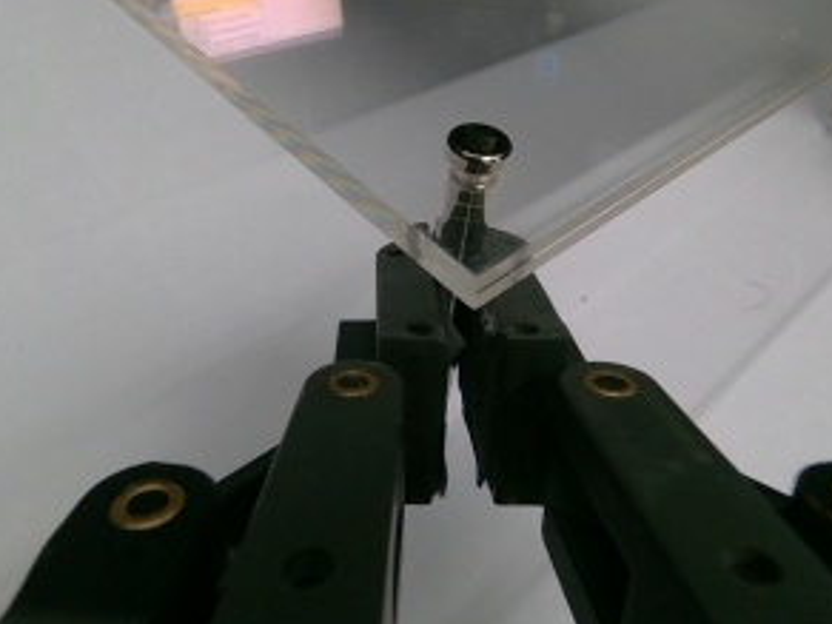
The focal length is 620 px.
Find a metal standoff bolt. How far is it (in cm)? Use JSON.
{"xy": [477, 143], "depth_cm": 9.2}
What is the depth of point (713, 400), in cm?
15.3
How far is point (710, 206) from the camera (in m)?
0.195
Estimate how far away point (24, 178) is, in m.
0.145
